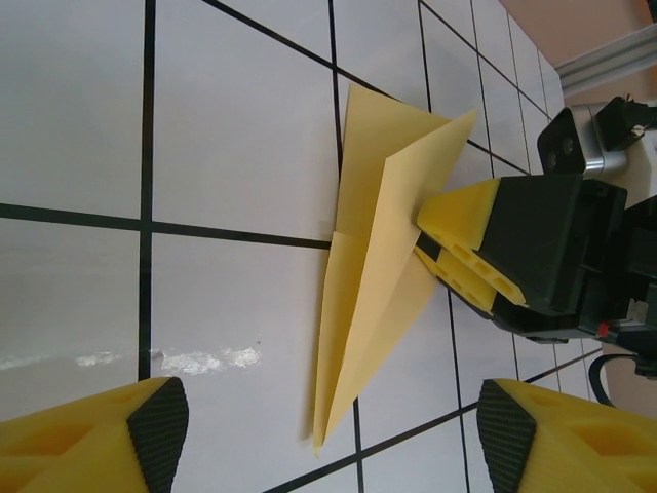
distance from camera to the spot at column 544, row 394? Answer: 8.0 centimetres
Pick the nearer of the spot at column 606, row 93 and the spot at column 365, row 232. Answer: The spot at column 365, row 232
The spot at column 111, row 355 — depth? Answer: 12.3 centimetres
